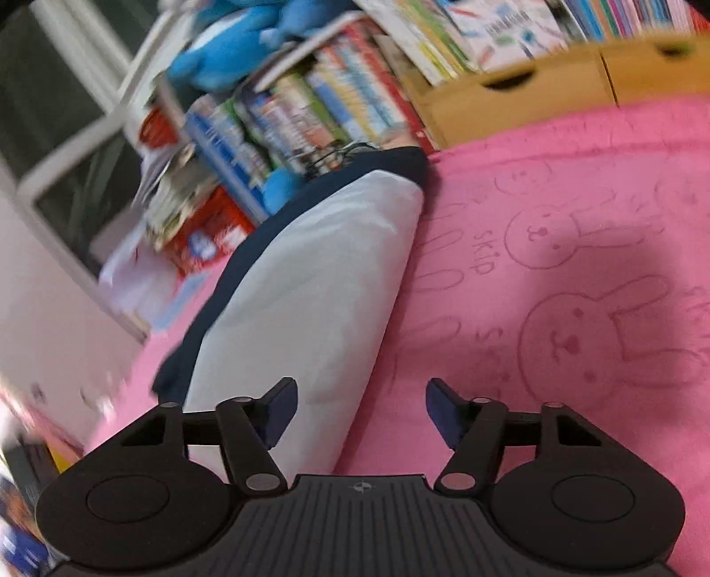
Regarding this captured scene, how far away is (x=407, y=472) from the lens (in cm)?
15.4

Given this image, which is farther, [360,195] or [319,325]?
[360,195]

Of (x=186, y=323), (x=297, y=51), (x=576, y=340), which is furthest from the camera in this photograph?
(x=186, y=323)

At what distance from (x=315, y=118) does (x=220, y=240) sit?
12.84 inches

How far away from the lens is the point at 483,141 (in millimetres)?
347

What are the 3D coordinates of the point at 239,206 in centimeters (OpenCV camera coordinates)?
(-22.2, -18.0, 55.9)

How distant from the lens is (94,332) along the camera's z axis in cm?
58.7

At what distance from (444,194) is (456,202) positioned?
0.095ft

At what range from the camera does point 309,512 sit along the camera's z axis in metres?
0.046

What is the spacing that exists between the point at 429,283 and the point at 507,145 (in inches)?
8.26

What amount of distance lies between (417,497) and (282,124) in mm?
538

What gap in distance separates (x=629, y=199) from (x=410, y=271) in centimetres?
18.8

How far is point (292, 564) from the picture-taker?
3.5 centimetres

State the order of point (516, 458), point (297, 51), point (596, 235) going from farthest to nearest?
point (297, 51), point (596, 235), point (516, 458)

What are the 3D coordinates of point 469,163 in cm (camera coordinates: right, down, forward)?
(12.2, -16.1, 33.8)

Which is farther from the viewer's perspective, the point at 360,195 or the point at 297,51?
the point at 297,51

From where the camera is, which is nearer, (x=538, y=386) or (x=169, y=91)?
(x=538, y=386)

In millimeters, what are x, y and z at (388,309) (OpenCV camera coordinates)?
(19, 2, 231)

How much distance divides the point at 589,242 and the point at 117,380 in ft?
2.724

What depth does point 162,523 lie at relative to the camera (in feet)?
0.122

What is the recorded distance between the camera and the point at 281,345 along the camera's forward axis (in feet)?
0.658

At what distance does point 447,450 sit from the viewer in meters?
0.150

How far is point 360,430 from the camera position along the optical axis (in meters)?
0.189
